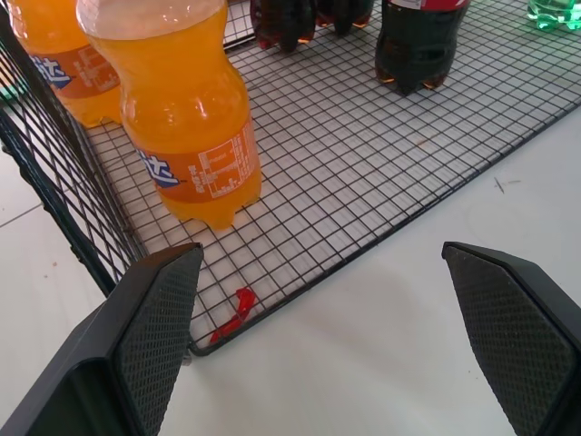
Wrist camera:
how far away is the spot at pixel <465, 264> from the camera in this shot
A: 13.6 cm B: 9.2 cm C: 20.2 cm D: 29.8 cm
B
Quick one: depth of the orange-drink bottle at pixel <182, 118>?
A: 7.9 cm B: 16.0 cm
B
Which is further into the scene, the spot at pixel <402, 214> or the spot at pixel <67, 210>?
A: the spot at pixel <67, 210> B: the spot at pixel <402, 214>
B
How much distance separates the camera from the spot at pixel <350, 198>?
A: 3.1 cm B: 22.8 cm C: 6.0 cm D: 11.7 cm
B
Guess how far the spot at pixel <320, 308> is from the lens.
A: 28.7 cm B: 18.4 cm C: 11.7 cm D: 7.5 cm
B
Estimate the camera's range to the spot at pixel <299, 80>.
A: 31.7 cm B: 17.6 cm
A
What's the depth of the spot at pixel <121, 205> in this frame?
A: 82.7 cm B: 23.8 cm C: 154.1 cm D: 44.3 cm
B
How far apart are the orange-drink bottle at pixel <182, 118> and the spot at pixel <350, 198> in real space, point to point?
A: 6.2 cm B: 1.8 cm C: 11.5 cm D: 3.4 cm
C
